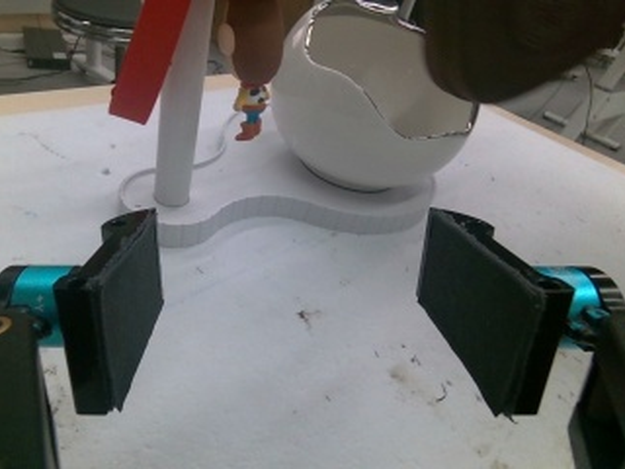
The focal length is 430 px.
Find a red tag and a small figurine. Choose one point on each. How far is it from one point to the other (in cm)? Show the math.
Red tag: pixel (149, 57), depth: about 16.4 cm
Small figurine: pixel (249, 34), depth: about 16.1 cm
Difference in the image plane: about 3.9 cm
Depth difference = 16.4 - 16.1 = 0.3 cm
Straight-line distance = sqrt(difference in the image plane^2 + depth difference^2) = sqrt(3.9^2 + 0.3^2) = 3.9 cm
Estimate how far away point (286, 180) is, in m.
0.28
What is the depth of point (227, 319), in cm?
20.1
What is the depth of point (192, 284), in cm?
21.3
